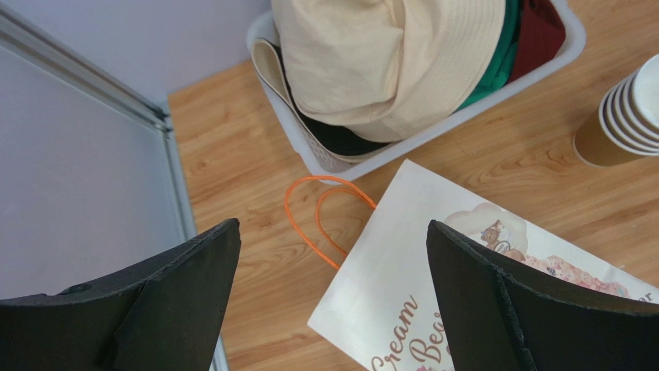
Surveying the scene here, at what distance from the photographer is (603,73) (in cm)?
45.7

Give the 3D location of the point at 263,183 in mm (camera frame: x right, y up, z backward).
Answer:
(-108, 8, -513)

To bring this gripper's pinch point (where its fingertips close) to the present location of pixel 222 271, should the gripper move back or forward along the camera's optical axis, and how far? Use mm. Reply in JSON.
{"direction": "back", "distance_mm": 24}

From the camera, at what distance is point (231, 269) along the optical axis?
0.136m

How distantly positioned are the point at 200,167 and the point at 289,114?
0.701ft

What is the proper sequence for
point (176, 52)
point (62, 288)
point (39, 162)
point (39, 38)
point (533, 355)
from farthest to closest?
1. point (176, 52)
2. point (39, 38)
3. point (39, 162)
4. point (62, 288)
5. point (533, 355)

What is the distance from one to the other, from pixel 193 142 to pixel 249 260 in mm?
221

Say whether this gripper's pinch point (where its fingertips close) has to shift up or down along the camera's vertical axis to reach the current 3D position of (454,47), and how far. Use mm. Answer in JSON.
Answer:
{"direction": "up", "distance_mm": 163}

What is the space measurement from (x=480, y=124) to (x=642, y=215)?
22.4 cm

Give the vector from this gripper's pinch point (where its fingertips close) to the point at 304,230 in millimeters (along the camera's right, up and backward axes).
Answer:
(-42, -42, -336)

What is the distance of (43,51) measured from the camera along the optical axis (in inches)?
16.07

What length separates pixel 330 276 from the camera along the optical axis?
464 mm

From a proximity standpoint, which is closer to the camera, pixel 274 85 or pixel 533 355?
pixel 533 355

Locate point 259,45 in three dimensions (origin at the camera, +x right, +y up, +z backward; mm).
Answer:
(-89, 169, -394)

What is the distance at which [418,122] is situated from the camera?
1.323 feet

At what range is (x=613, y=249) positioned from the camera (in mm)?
408

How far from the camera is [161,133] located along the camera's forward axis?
0.600m

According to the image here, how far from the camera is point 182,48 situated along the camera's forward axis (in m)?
0.501

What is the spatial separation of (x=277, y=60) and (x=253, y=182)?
19.3cm

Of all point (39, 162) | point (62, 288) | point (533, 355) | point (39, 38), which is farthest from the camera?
point (39, 38)

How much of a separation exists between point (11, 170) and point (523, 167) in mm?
596

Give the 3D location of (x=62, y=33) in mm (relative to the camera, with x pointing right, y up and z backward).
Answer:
(-342, 196, -417)

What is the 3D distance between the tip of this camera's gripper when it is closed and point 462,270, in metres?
0.060

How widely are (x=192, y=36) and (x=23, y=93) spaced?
0.706 feet

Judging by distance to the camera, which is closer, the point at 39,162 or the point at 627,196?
the point at 39,162

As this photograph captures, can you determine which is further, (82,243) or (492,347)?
(82,243)

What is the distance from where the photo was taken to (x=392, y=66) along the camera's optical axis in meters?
0.334
